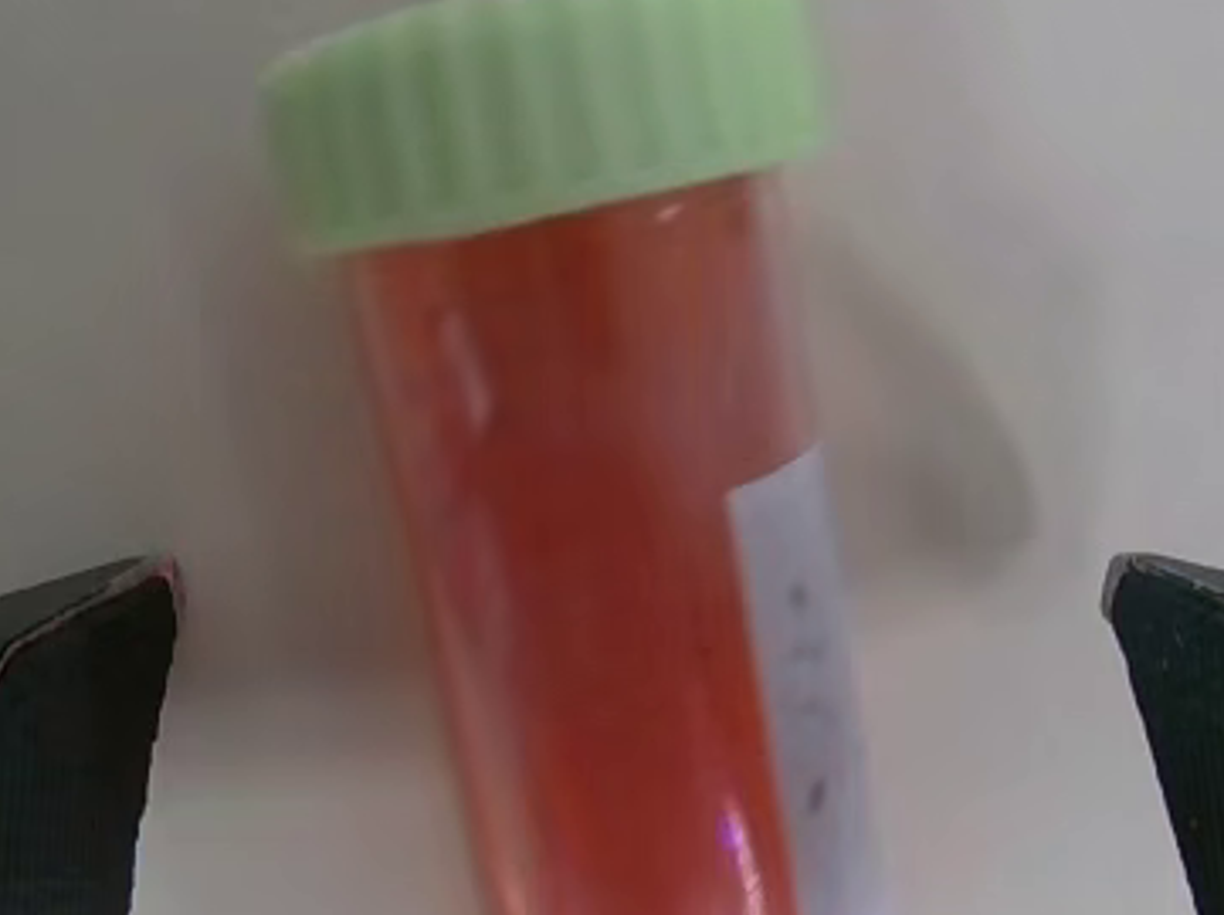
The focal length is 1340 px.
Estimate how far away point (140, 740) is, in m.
0.09
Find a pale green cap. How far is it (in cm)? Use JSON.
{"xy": [520, 103], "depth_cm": 7.5}
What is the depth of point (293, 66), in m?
0.08
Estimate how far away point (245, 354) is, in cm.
9.9
